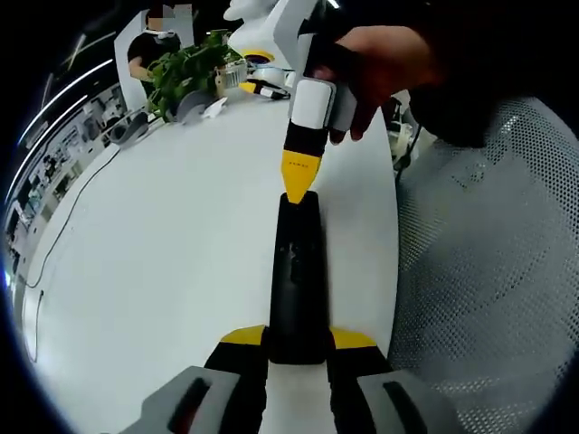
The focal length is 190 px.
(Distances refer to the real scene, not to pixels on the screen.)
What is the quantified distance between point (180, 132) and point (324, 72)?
1.363 ft

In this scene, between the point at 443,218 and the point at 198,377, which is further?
the point at 443,218

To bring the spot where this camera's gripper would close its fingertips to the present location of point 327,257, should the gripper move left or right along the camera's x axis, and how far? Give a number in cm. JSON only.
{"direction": "right", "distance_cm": 2.6}

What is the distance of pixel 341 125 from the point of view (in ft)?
0.37

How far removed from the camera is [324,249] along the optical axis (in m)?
0.16

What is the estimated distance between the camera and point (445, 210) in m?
0.12

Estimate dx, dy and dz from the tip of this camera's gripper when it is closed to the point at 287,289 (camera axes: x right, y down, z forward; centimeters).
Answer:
(-0.6, -1.0, 0.2)

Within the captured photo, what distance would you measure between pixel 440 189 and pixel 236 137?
303 millimetres

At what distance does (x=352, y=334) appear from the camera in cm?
8.8

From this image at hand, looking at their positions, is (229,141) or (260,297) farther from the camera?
(229,141)

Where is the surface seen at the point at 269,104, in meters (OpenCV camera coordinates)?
(-0.077, -0.324, 0.407)

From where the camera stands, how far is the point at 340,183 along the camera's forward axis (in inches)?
8.10

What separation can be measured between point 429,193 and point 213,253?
207 mm

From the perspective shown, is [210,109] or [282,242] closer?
[282,242]

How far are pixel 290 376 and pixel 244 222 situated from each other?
0.440 ft

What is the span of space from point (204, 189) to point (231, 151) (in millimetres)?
87

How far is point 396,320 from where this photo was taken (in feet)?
0.40

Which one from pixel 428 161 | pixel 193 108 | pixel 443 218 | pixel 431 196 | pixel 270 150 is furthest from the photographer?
pixel 193 108

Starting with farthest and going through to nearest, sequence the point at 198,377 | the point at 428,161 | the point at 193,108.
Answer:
the point at 193,108
the point at 428,161
the point at 198,377

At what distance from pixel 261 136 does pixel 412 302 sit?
0.996 ft

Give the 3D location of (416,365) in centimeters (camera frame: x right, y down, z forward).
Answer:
(8.0, 9.2, 8.8)

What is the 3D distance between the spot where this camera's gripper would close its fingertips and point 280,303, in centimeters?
1.0

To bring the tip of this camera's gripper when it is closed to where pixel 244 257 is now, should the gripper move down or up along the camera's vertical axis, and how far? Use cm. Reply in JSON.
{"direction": "up", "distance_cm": 2.9}

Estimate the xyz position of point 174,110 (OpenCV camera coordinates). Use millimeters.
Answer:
(-361, -347, 380)

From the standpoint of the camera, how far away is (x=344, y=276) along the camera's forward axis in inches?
5.56

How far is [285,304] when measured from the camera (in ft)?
0.40

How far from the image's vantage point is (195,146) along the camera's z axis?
279 mm
